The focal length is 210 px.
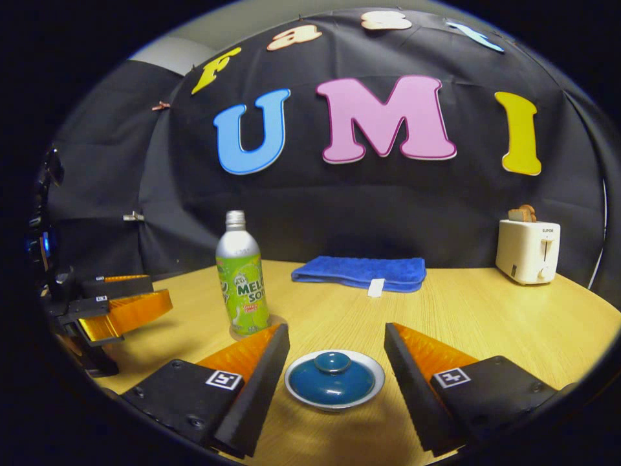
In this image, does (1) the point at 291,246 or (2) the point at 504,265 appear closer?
(2) the point at 504,265

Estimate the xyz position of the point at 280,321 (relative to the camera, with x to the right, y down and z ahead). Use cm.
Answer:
(-5.6, 17.5, 33.0)

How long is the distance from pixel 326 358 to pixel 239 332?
7.84 inches

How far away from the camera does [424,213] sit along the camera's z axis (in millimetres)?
528

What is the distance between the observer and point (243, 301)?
263 millimetres

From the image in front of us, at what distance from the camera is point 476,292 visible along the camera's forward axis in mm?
341

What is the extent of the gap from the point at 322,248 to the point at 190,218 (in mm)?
642

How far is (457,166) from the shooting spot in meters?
0.437

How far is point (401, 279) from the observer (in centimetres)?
45.7

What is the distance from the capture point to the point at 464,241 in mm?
498

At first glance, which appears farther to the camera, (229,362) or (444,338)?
(444,338)

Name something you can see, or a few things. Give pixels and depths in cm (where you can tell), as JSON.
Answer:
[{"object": "white toaster", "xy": [527, 249]}, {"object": "teacup", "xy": [334, 378], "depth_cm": 11.6}, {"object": "wooden table", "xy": [503, 323]}, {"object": "bottle", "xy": [241, 279], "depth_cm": 25.9}, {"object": "folded blue towel", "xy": [360, 272], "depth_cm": 54.5}]

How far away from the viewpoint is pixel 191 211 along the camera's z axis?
2.853ft

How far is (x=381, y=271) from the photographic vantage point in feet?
1.728

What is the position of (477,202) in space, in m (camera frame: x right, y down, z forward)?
(0.470, -0.106, 0.447)

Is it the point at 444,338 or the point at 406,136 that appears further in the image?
the point at 406,136

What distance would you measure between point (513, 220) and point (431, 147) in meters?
0.340

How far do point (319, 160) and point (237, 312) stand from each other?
1.683ft
